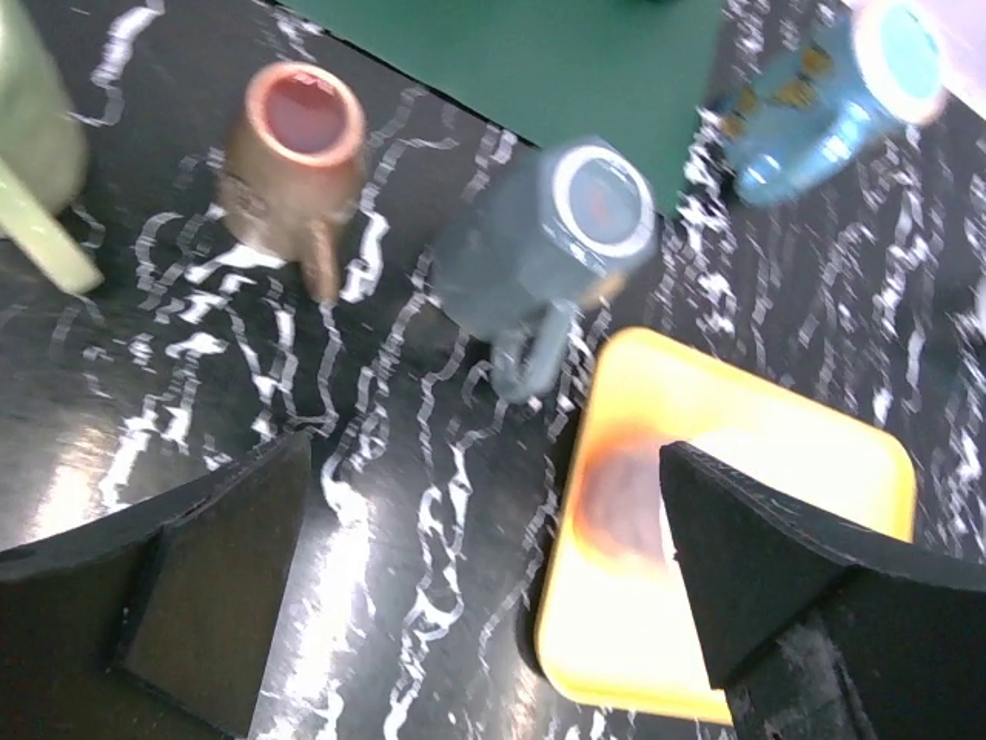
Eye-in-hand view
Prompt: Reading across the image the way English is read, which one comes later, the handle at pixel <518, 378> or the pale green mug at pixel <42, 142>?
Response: the handle

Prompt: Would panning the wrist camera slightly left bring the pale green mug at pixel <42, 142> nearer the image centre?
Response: yes

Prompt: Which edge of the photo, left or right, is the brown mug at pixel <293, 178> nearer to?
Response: left

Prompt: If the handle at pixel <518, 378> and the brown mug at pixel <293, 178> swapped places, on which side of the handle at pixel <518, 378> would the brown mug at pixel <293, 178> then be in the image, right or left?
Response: right

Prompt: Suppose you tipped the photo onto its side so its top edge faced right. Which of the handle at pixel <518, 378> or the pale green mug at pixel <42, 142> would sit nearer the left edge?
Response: the handle

